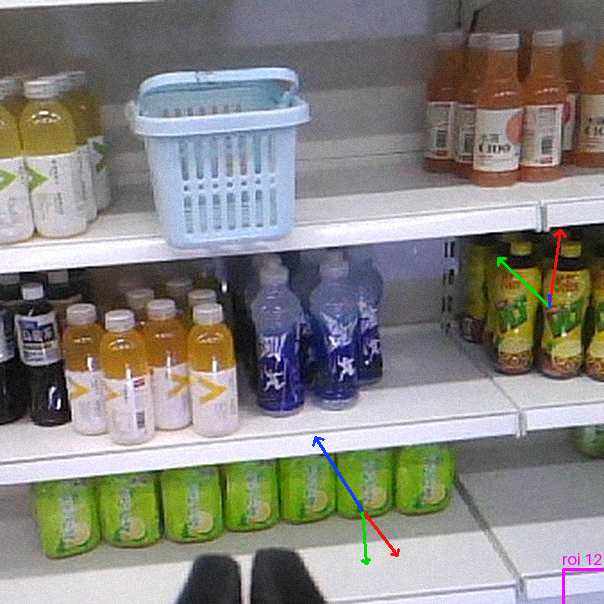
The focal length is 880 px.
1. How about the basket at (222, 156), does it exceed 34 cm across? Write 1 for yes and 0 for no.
0
